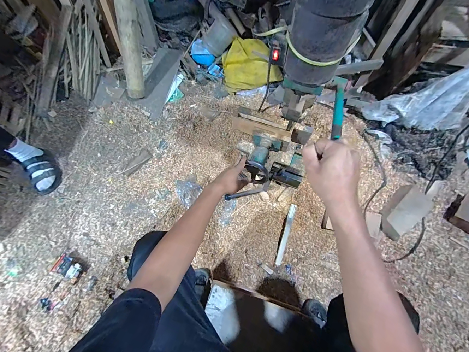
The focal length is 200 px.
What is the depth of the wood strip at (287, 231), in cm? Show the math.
Endpoints: (293, 204), (276, 266)
Actual size ≈ 26.4 cm
Apparent size = √((293 - 276)² + (266 - 204)²) = 64 px
Distance = focal length · actual size / apparent size = 200 · 26.4 / 64 = 82.5 cm
